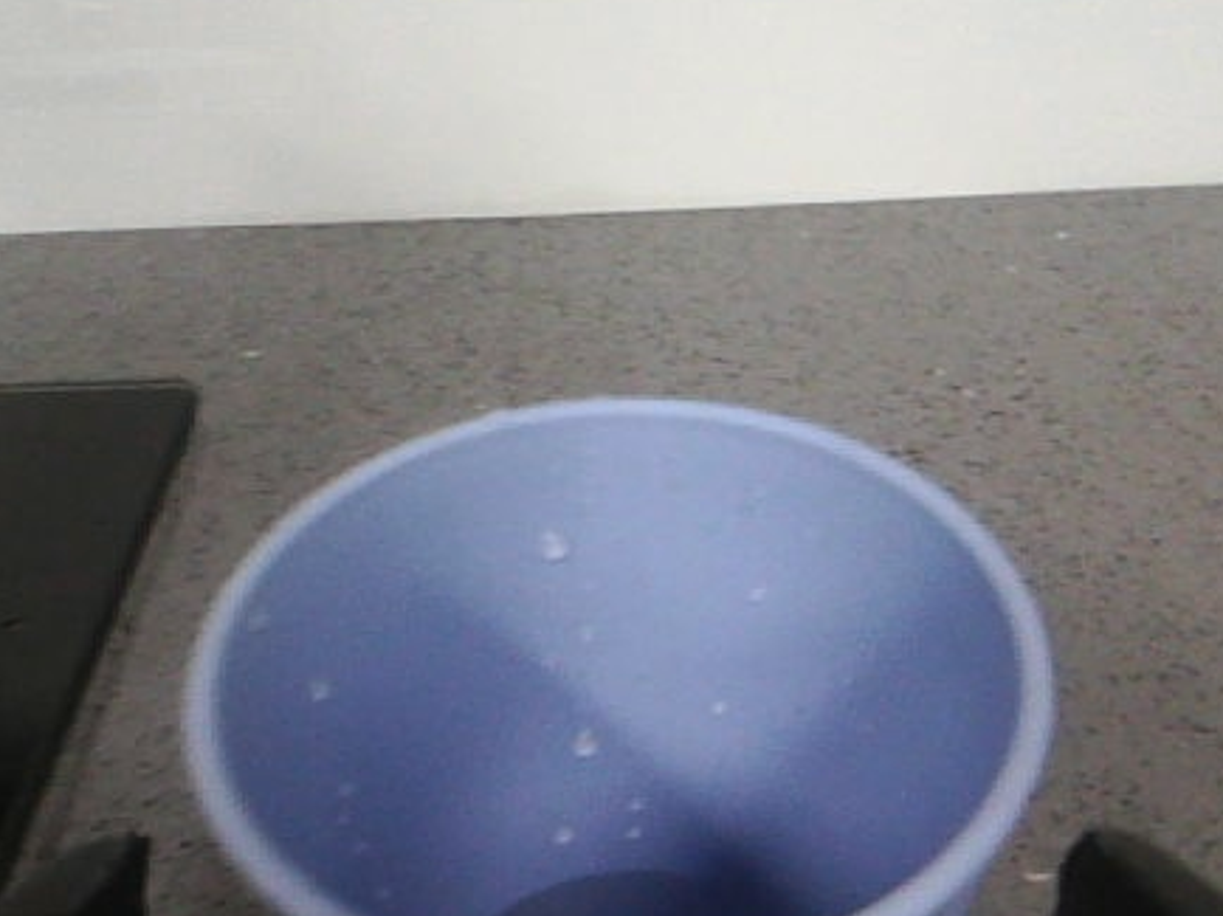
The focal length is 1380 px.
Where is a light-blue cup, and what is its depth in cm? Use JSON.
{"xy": [618, 722], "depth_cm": 19.0}
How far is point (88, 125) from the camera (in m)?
0.419
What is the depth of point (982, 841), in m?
0.118
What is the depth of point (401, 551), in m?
0.166
